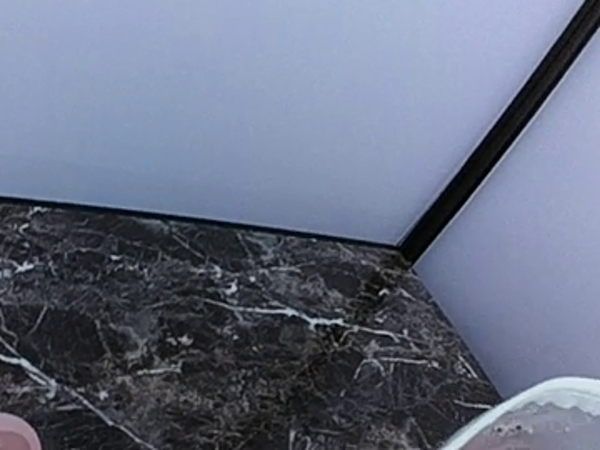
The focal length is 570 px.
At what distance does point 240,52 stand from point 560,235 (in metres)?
0.514

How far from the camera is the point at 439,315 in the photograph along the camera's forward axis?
802 mm

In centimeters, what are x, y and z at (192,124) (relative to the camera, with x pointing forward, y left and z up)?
(59.6, 11.2, 10.8)

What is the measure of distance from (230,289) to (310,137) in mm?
217

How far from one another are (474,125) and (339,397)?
477 millimetres

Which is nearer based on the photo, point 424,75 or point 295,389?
point 295,389

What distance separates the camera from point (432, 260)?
93.5cm

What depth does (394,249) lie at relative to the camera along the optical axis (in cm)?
94.3

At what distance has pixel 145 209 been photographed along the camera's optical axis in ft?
2.114

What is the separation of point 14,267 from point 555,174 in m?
0.717

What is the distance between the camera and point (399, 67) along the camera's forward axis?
0.678 meters

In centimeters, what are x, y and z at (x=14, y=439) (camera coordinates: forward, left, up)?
(25.7, 14.9, -11.0)

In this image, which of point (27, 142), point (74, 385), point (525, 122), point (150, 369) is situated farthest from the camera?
point (525, 122)

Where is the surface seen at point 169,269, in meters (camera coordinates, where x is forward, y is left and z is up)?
(0.564, 0.131, -0.044)

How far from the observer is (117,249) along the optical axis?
0.543 meters

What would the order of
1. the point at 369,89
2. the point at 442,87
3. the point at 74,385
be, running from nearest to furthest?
the point at 74,385 < the point at 369,89 < the point at 442,87

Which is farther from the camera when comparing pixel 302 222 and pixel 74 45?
pixel 302 222

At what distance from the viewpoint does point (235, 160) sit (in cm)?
66.1

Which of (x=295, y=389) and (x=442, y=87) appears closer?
(x=295, y=389)

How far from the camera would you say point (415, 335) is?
0.723m

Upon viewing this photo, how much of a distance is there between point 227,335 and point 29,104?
0.292 meters

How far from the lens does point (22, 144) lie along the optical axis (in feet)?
1.671

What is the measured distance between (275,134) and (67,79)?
0.253 meters
